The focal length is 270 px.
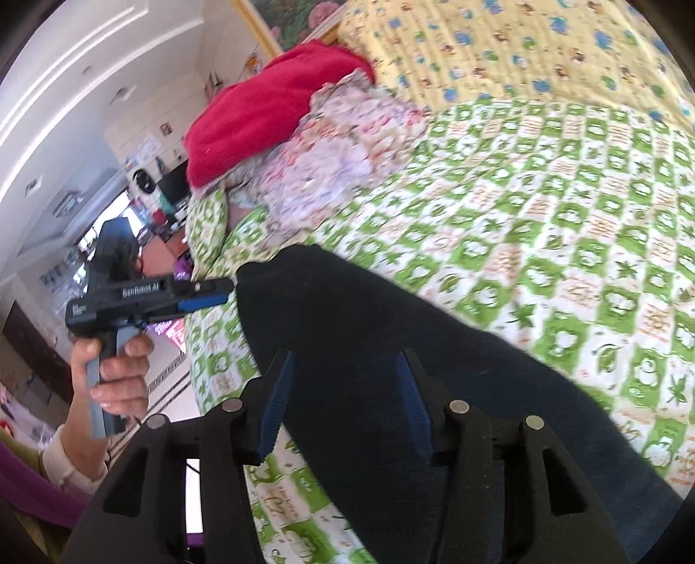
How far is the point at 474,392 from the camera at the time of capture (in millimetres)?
146

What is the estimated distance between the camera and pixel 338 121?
47.7 cm

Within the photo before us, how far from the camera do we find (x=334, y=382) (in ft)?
0.660

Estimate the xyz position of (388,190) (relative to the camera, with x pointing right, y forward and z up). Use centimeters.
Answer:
(7.2, 41.6, 15.8)

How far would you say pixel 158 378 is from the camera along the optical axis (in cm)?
192.5

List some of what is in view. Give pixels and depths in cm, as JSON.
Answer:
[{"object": "tiled floor", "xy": [165, 391], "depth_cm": 175.9}, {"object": "red blanket", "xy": [269, 109], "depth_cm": 46.4}, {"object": "pants", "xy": [391, 330], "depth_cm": 21.5}]

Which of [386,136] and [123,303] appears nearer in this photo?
[123,303]

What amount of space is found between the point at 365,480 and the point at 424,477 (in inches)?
1.52

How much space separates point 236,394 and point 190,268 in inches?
91.02

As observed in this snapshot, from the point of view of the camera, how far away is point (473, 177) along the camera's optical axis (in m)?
0.325

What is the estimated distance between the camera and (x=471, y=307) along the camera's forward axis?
0.680ft

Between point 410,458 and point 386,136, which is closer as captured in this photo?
point 410,458

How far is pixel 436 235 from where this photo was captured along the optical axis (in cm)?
28.9

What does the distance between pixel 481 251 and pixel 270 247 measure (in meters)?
0.349

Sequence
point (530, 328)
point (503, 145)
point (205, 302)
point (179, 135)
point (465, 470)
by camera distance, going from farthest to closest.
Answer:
1. point (179, 135)
2. point (503, 145)
3. point (205, 302)
4. point (530, 328)
5. point (465, 470)

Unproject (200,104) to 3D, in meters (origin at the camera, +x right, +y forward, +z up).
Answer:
(-1.508, 2.017, 1.905)

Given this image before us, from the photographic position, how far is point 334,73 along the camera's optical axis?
462 millimetres

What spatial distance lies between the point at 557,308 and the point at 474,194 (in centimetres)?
19.5
